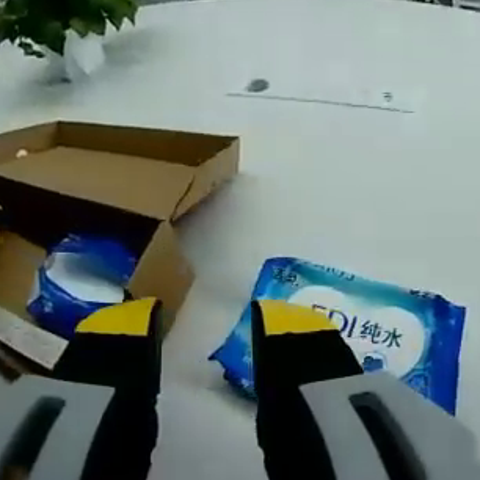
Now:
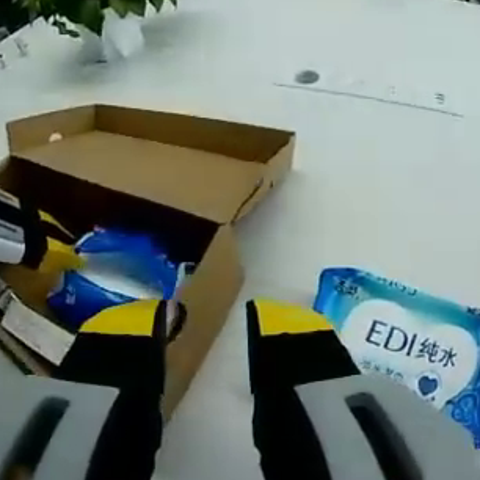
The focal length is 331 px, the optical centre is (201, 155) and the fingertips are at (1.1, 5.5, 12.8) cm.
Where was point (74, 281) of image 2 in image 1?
[47, 286]
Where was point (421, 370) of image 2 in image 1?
[364, 351]
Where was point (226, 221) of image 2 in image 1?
[166, 218]
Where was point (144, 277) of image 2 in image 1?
[111, 276]
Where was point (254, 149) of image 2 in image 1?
[201, 155]
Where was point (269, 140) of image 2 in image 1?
[214, 145]
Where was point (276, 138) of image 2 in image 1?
[218, 143]
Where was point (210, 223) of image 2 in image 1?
[153, 221]
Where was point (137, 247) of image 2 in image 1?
[103, 249]
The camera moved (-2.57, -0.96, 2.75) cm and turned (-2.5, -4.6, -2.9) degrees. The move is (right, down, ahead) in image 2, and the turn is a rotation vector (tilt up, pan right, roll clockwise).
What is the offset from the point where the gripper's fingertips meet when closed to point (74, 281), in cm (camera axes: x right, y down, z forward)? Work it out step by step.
In image 1: (47, 286)
Lens distortion: too large to triangulate
Depth by eye ≈ 25.1 cm
Right of the camera ≈ -10.8 cm
Down from the camera ≈ 10.7 cm
Offset = (right, down, depth) − fingertips = (-10.8, 10.7, 25.1) − (1.1, 5.5, 12.8) = (-11.9, 5.2, 12.3) cm
Between the fingers? no
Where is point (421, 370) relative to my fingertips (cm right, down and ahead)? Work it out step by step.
In image 1: (364, 351)
Lens distortion: too large to triangulate
Depth by eye ≈ 14.6 cm
Right of the camera ≈ 14.4 cm
Down from the camera ≈ 14.1 cm
Offset = (right, down, depth) − fingertips = (14.4, 14.1, 14.6) − (1.1, 5.5, 12.8) = (13.3, 8.6, 1.8) cm
Between the fingers? no
